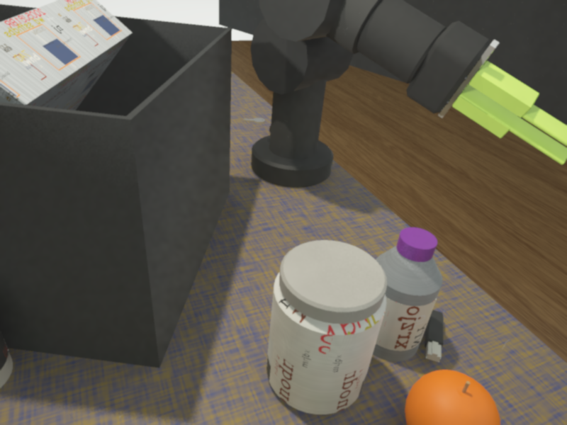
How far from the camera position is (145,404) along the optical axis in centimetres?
33.5

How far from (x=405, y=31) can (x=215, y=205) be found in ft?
0.933

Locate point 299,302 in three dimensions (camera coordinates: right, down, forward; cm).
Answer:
(1.1, 6.0, 28.5)

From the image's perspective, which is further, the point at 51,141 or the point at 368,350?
the point at 368,350

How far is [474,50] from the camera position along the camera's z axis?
1.352 feet

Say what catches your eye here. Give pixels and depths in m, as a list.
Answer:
- bottle [407,294]: 0.344 m
- plug [434,336]: 0.400 m
- jar [324,325]: 0.285 m

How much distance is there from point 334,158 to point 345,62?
191.6 cm

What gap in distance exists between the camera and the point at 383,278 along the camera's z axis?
1.000 feet

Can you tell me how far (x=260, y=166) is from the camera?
2.108 feet

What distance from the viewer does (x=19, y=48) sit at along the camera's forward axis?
331mm

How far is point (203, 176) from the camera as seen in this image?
17.39 inches

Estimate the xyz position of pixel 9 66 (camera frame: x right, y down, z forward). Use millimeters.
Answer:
(-201, -107, 314)

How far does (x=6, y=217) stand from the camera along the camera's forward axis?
0.952ft

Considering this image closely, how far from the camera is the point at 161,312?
1.143ft

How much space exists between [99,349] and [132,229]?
135mm

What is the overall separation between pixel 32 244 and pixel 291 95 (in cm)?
39.1

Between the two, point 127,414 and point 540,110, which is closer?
point 127,414

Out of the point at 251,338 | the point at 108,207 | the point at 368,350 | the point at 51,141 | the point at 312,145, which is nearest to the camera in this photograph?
the point at 51,141
